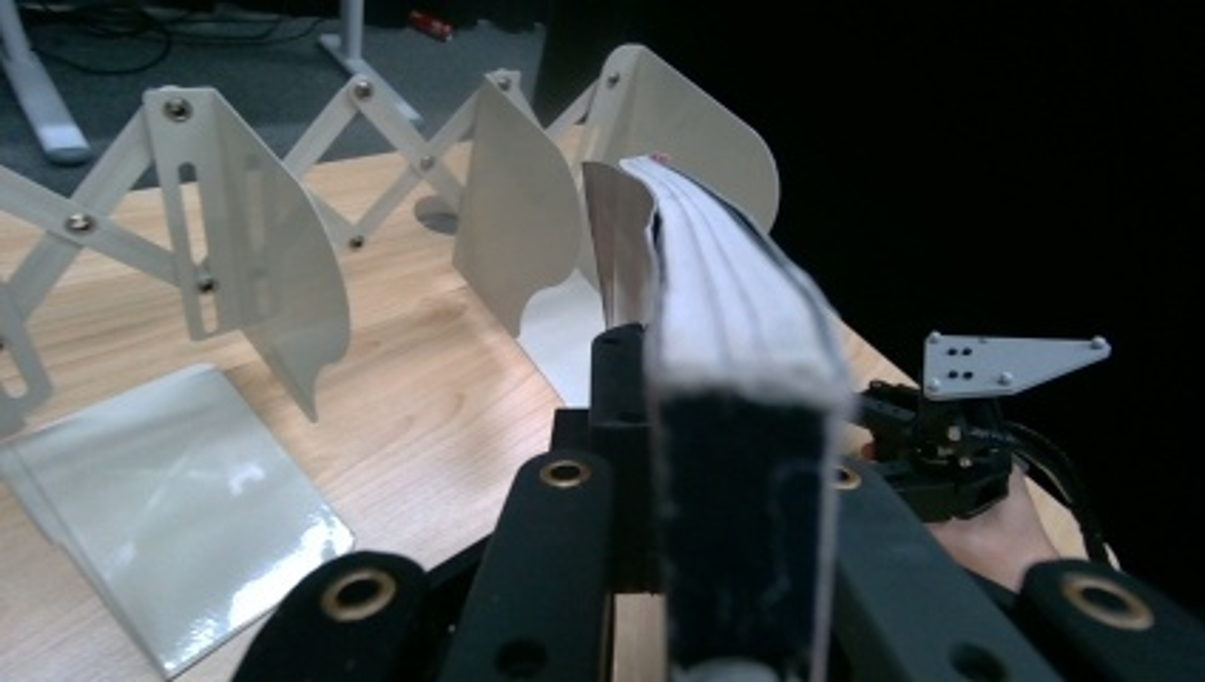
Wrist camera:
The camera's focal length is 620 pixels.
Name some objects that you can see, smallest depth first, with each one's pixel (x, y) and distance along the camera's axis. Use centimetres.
1. white metal expandable bookend: [251, 254], 27.8 cm
2. white metal expandable bookend: [370, 98], 29.1 cm
3. white metal expandable bookend: [521, 228], 33.7 cm
4. white metal expandable bookend: [640, 103], 38.3 cm

